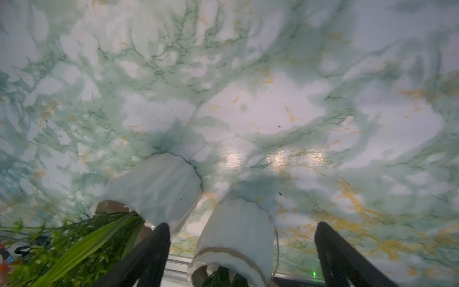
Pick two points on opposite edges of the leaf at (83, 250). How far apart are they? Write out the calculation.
Actual span ≈ 1.4 cm
Edges: (77, 242), (88, 256)
Apparent span = √((88 - 77)² + (256 - 242)²) = 18 px
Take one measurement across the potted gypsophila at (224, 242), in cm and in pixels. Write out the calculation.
Actual span ≈ 8.6 cm
Edges: (197, 242), (273, 242)
Apparent span = 273 - 197 = 76 px
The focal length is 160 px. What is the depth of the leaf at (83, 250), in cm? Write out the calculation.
Distance = focal length · actual span / apparent span = 160 · 1.4 / 18 = 12.4 cm
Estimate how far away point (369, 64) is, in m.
0.135
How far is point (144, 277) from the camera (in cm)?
8.1
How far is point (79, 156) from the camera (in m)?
0.252
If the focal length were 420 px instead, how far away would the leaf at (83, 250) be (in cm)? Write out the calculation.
Distance = focal length · actual span / apparent span = 420 · 1.4 / 18 = 32.7 cm
